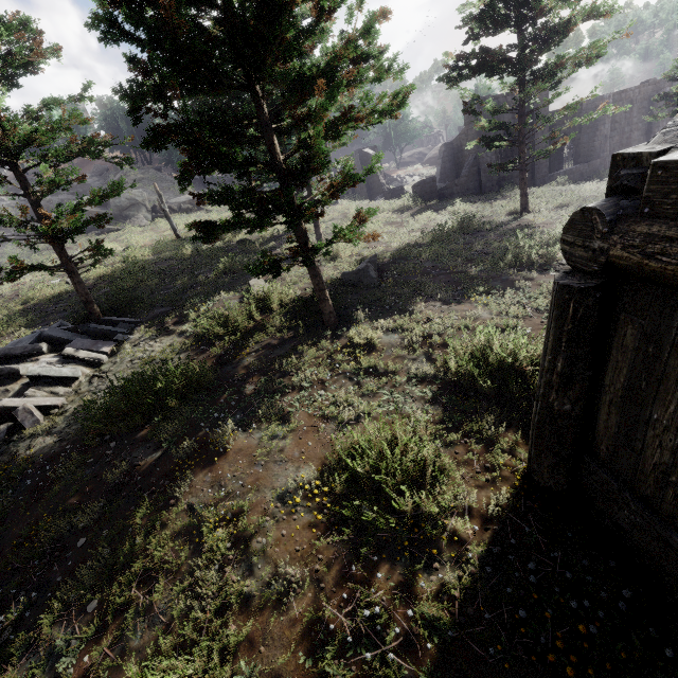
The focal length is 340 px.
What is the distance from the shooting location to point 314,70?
6.28 m

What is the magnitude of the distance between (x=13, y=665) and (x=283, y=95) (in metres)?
9.21

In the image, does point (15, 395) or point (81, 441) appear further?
point (15, 395)

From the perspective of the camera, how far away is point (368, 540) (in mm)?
3922

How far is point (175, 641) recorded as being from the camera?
3510mm

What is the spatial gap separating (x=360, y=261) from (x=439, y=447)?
10.4 meters

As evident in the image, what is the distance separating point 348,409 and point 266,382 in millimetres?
1869

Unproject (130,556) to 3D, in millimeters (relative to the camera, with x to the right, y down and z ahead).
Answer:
(-2655, 2777, 4324)

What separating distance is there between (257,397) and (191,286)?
10.1 m

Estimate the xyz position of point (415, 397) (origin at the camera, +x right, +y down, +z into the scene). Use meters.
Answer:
(1.37, 1.05, 6.05)

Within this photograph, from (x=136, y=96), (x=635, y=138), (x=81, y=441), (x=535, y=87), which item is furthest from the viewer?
(x=635, y=138)

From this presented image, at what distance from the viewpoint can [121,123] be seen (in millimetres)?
59812

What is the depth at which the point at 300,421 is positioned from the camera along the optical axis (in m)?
5.89

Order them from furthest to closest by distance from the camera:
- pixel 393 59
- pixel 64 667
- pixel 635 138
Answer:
pixel 635 138 > pixel 393 59 > pixel 64 667

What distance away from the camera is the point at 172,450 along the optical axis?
5.62 metres

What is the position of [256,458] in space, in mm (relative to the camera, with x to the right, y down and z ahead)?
(-1287, 1868, 5312)

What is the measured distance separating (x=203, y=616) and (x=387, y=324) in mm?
6067

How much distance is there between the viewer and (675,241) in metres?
2.25

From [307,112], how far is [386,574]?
6.35 meters

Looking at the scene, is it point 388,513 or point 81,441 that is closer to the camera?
point 388,513

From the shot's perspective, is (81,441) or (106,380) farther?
(106,380)

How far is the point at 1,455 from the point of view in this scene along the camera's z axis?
7.16 metres

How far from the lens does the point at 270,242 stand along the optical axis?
68.5 ft
